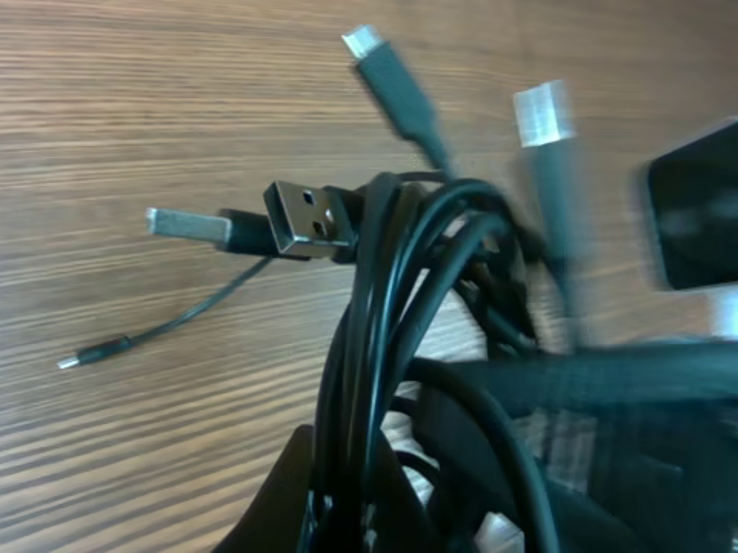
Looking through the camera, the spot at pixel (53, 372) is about 20.3 centimeters away.
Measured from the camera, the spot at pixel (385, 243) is 9.2 centimeters away.
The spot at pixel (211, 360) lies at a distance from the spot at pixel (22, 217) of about 10.3 centimeters.
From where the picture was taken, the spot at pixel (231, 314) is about 24.4 centimeters away.
